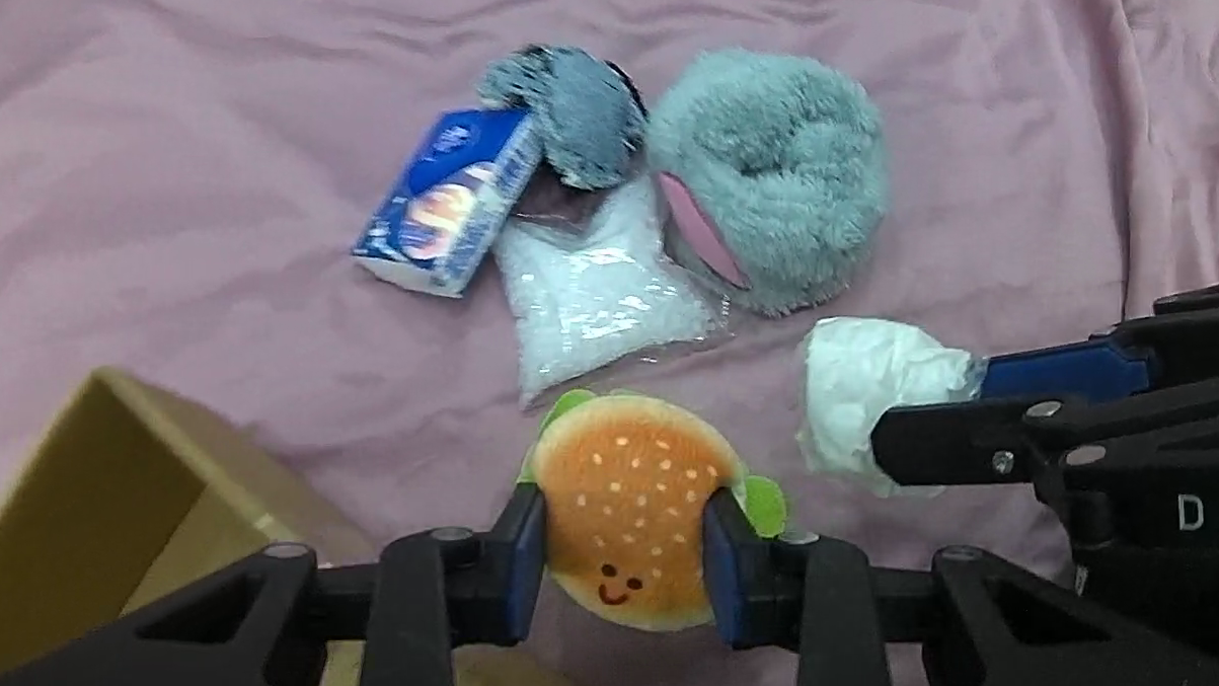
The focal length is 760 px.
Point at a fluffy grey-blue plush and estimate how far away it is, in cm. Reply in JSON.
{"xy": [777, 149], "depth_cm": 24.7}
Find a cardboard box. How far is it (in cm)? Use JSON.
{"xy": [141, 491], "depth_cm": 20.6}
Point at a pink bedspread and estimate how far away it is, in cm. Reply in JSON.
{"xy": [186, 107], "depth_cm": 29.8}
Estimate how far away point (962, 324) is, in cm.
28.3
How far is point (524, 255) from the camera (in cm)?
27.2
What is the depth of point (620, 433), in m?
0.146
